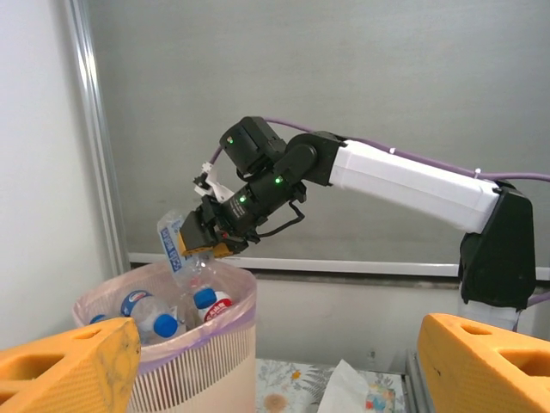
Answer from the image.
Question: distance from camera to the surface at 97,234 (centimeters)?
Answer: Approximately 89.6cm.

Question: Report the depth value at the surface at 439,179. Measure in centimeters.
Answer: The camera is 36.5cm from the surface at 439,179.

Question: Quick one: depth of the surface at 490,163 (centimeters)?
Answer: About 69.0cm from the camera.

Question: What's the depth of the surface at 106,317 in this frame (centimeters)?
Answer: Depth: 57.0cm.

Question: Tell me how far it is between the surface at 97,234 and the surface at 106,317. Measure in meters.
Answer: 0.390m

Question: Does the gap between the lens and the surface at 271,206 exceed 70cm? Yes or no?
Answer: no

